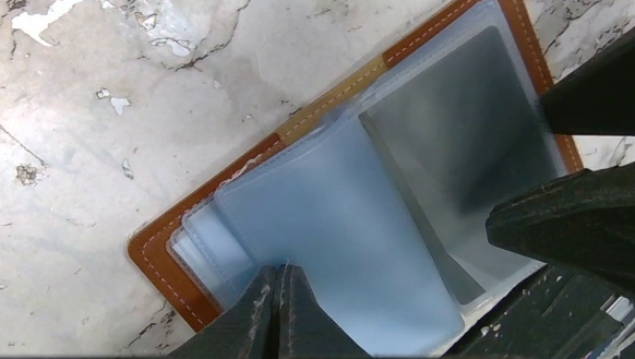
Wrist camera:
Where along the depth axis is the spot at column 46, row 22, counting from the camera? Answer: The distance from the camera to the spot at column 46, row 22 comes out to 12.2 centimeters.
Range to the spot at column 144, row 70? Answer: In this image, the depth of the spot at column 144, row 70 is roughly 13.3 centimeters.
Which is the closer of the two, the spot at column 457, row 117 or the spot at column 561, row 48? Answer: Out of the spot at column 457, row 117 and the spot at column 561, row 48, closest to the camera is the spot at column 457, row 117.
